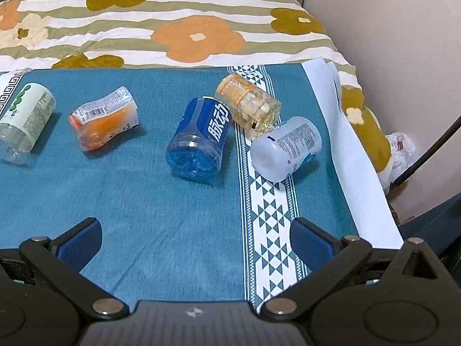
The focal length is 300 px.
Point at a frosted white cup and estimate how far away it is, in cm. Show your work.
Pixel: (286, 149)
Endpoints: (273, 128), (297, 169)
Size in the image = sqrt((297 - 273)^2 + (169 - 128)^2) = 48 px
Physical size: about 5.7 cm
Depth = focal length * physical size / size in the image = 300 * 5.7 / 48 = 35.6 cm
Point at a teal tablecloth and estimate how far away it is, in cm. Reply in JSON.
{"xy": [150, 192], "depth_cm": 35.3}
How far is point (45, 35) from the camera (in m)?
0.949
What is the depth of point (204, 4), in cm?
103.3
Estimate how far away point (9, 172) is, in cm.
36.1
